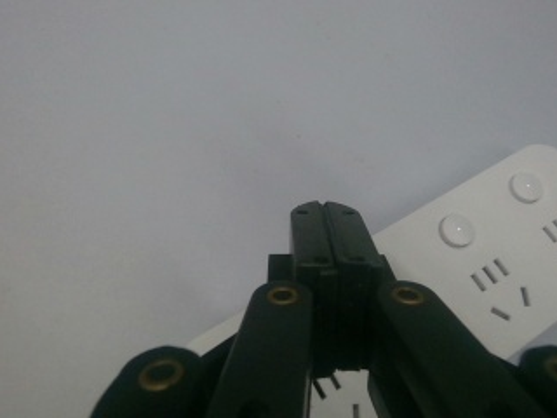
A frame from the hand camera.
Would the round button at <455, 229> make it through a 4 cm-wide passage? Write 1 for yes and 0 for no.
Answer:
1
